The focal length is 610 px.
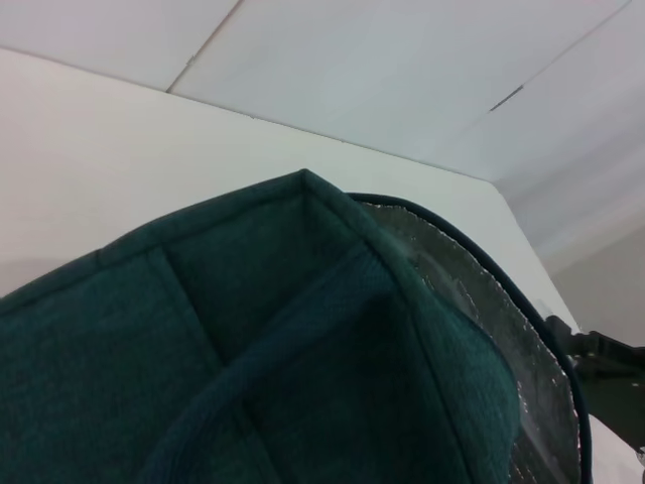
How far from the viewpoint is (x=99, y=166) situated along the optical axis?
0.400 meters

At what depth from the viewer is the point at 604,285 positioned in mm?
1659

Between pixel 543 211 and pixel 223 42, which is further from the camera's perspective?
pixel 543 211

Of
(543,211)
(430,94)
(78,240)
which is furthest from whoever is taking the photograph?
(543,211)

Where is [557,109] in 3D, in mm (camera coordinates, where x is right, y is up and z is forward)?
(303, 170, 776)

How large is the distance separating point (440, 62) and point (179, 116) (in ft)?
0.846

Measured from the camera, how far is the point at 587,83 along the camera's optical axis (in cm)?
73.9

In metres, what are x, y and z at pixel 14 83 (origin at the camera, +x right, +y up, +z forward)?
(-0.188, 0.101, 0.387)

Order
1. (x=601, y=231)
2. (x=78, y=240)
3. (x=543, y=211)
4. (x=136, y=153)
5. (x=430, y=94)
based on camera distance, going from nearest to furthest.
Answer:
(x=78, y=240), (x=136, y=153), (x=430, y=94), (x=543, y=211), (x=601, y=231)

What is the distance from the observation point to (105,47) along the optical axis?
0.425m

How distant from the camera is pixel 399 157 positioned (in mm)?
743

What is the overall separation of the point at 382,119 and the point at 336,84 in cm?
10.2

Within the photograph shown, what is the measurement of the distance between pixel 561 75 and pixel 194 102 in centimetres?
42.8

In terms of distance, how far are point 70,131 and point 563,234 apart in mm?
1195

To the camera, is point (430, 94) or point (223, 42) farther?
point (430, 94)

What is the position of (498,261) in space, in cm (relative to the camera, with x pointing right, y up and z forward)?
(23.4, -2.1, 79.1)

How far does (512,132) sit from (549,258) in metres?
0.838

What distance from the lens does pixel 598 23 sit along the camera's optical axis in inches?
24.63

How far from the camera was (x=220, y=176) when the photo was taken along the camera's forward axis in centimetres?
48.3

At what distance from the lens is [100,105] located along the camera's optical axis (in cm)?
43.0

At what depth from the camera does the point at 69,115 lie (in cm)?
40.5

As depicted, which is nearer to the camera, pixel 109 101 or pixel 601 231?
pixel 109 101

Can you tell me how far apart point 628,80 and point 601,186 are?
1.304 feet
